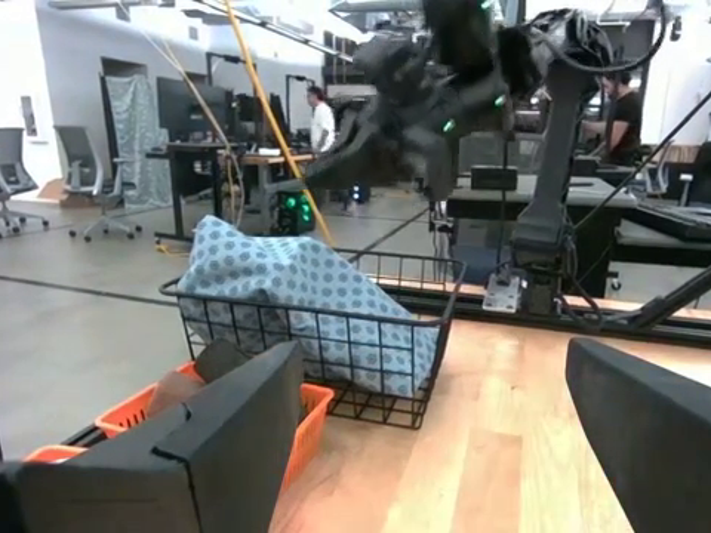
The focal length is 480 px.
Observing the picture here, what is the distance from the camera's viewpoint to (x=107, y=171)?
17.032 ft

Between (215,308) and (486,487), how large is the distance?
29.8cm

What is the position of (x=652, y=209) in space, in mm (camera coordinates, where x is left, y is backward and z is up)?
(-728, -1117, 140)

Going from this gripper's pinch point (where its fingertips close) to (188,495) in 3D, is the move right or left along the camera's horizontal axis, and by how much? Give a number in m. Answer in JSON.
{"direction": "left", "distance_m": 0.039}

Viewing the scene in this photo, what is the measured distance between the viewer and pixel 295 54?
548.5cm

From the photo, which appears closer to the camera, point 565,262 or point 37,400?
point 565,262

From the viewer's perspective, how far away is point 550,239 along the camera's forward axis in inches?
25.75

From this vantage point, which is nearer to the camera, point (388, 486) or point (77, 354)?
point (388, 486)

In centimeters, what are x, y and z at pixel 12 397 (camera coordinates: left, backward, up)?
(141.6, -208.0, -54.5)

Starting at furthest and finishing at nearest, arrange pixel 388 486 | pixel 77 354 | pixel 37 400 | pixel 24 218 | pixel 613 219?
1. pixel 24 218
2. pixel 77 354
3. pixel 37 400
4. pixel 613 219
5. pixel 388 486

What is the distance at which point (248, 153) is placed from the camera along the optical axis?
4755 mm

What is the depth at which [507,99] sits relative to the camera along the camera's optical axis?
435 mm

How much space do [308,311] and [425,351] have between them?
121 mm

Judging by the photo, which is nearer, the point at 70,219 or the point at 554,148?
the point at 554,148

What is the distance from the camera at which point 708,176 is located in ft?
10.072

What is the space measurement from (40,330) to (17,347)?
0.217 metres

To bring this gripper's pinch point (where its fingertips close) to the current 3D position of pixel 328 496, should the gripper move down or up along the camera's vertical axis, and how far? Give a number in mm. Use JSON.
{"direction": "down", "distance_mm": 164}

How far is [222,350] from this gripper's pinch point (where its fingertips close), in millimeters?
344

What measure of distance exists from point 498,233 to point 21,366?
2.338 m

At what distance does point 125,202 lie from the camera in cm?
521.5

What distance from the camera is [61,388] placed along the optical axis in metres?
2.156

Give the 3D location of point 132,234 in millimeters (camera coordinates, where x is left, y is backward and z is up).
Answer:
(2164, -4849, 310)

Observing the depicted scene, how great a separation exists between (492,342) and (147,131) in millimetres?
5243

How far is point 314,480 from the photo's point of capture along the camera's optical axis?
1.319ft

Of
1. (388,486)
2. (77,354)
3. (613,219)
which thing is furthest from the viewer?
(77,354)

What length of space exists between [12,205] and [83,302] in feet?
9.471

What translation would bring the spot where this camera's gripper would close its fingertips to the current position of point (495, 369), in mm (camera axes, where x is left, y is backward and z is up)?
(-158, -481, -109)
